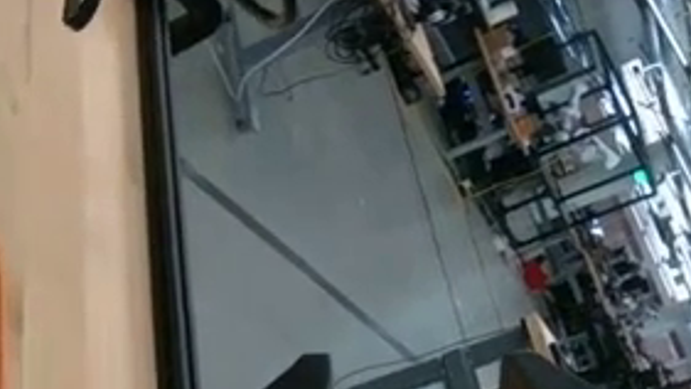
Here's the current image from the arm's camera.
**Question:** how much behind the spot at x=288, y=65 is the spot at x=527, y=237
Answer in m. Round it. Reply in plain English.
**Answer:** Taking the spot at x=288, y=65 as the reference, the spot at x=527, y=237 is farther away by 1.5 m.

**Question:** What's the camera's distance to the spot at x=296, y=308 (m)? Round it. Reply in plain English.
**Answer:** The camera sees the spot at x=296, y=308 at a depth of 2.9 m.

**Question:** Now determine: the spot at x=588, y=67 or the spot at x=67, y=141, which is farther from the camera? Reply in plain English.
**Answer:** Depth comparison of the spot at x=588, y=67 and the spot at x=67, y=141: the farther is the spot at x=588, y=67.

